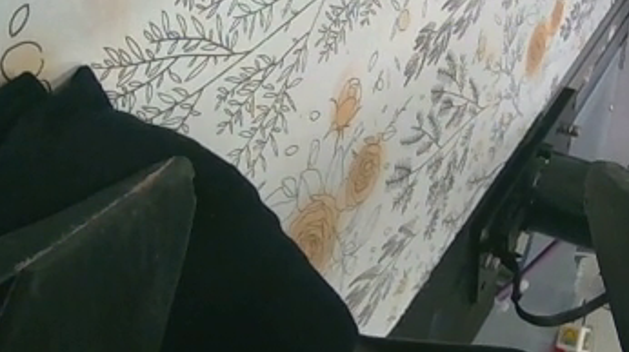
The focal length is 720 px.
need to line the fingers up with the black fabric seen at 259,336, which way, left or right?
Left.
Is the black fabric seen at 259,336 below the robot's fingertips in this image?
Yes.
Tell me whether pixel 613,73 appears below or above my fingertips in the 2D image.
Above.
